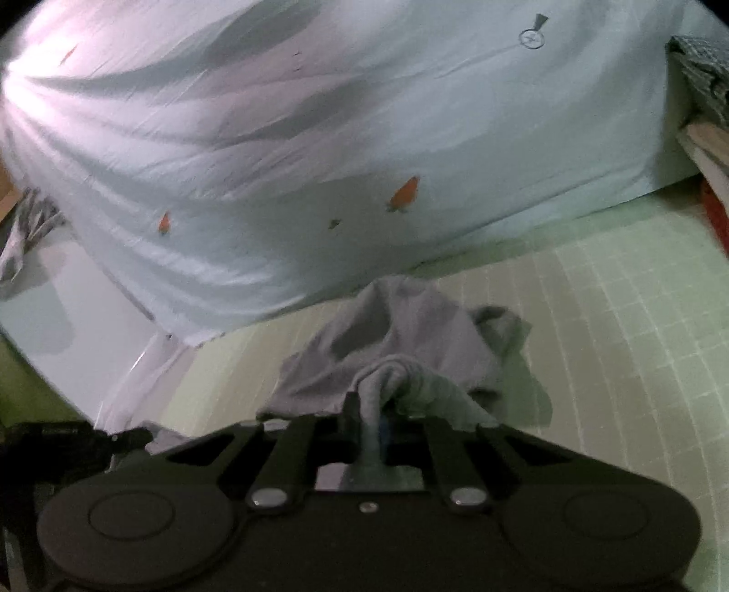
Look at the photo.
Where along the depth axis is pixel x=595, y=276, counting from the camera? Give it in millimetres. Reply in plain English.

In camera coordinates, pixel x=595, y=276 has a depth of 350 millimetres.

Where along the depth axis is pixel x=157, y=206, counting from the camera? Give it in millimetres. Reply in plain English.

In camera coordinates, pixel x=157, y=206 has a depth of 518 millimetres.

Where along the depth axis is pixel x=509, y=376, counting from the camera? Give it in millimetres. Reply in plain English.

In camera coordinates, pixel x=509, y=376 has a depth of 322 millimetres.

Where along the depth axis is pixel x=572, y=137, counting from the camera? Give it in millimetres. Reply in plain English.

In camera coordinates, pixel x=572, y=137 has a depth of 337 millimetres.

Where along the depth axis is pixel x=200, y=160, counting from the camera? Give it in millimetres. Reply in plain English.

In camera coordinates, pixel x=200, y=160 has a depth of 428 millimetres.

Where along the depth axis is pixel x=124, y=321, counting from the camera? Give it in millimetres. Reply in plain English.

In camera coordinates, pixel x=124, y=321 has a depth of 857 millimetres.

